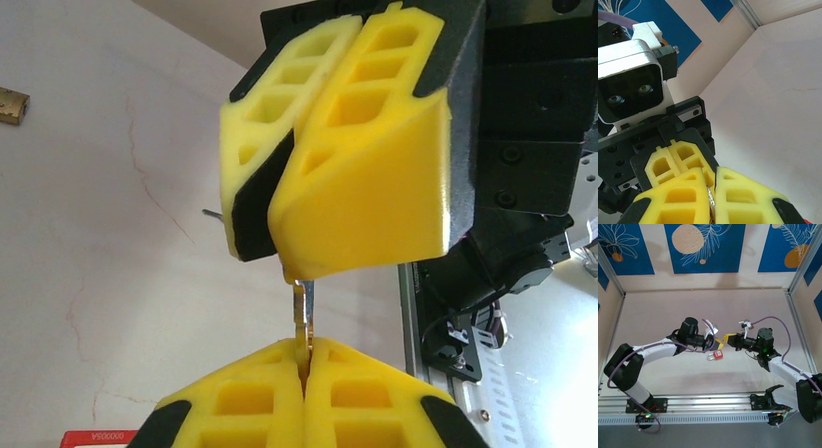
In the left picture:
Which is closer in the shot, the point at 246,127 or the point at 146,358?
the point at 246,127

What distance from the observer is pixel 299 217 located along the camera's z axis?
6.1 cm

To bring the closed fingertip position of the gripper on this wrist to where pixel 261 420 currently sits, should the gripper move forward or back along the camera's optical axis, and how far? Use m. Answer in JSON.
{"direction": "back", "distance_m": 0.035}

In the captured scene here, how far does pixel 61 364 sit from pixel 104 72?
291mm

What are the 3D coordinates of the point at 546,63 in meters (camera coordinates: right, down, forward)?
(0.065, -0.042, 0.095)

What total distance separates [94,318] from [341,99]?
222 mm

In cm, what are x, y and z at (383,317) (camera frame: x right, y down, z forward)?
(8.2, 9.1, 35.8)

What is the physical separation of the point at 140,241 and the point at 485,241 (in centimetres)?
29.2

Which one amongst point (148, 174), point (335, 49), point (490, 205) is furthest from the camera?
point (148, 174)

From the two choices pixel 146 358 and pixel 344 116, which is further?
pixel 146 358

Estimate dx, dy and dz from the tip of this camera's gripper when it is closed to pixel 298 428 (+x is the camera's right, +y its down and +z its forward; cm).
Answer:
(-0.2, -0.3, -3.7)

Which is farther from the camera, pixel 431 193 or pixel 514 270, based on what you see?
pixel 514 270

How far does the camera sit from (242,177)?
0.068 meters

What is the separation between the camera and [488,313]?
1.440ft

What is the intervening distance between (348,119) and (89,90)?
355 millimetres

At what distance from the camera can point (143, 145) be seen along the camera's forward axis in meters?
0.335

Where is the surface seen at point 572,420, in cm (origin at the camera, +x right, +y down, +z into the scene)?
(30.4, 22.0, 40.6)

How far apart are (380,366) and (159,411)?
0.043 m

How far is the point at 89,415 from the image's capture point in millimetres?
197

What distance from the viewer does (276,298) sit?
0.307 meters

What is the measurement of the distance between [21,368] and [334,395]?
207 millimetres

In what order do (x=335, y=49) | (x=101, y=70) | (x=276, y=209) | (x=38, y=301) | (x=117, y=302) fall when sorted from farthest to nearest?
(x=101, y=70), (x=117, y=302), (x=38, y=301), (x=335, y=49), (x=276, y=209)

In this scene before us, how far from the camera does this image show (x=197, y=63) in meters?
0.464

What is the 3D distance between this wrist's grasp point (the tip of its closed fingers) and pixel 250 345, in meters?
0.188

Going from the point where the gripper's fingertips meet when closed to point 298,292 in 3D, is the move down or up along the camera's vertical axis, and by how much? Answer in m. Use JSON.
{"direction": "up", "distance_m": 0.020}

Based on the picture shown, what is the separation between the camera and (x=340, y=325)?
0.324 metres

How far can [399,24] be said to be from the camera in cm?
8.3
